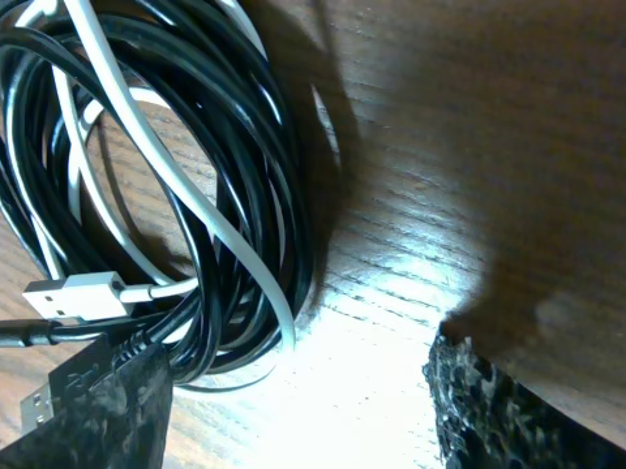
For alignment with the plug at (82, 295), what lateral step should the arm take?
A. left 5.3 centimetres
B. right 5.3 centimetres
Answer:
A.
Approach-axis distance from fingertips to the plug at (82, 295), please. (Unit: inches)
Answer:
0.7 inches
